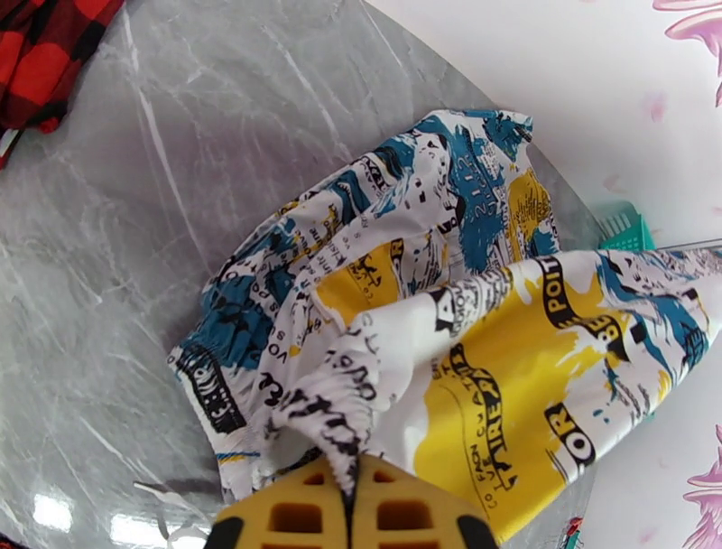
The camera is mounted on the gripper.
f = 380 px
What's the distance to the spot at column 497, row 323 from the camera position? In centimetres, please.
14.0 centimetres
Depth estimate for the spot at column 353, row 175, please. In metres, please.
0.256 metres
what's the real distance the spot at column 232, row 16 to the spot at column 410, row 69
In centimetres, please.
18.1 centimetres
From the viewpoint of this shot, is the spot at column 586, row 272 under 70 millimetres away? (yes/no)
No
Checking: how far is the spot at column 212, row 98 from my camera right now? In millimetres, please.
213 millimetres
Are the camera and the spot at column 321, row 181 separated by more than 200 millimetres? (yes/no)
Yes
